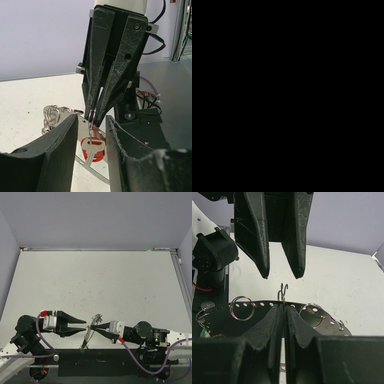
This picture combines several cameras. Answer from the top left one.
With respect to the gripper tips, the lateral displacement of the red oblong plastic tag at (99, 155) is 8 mm to the right.
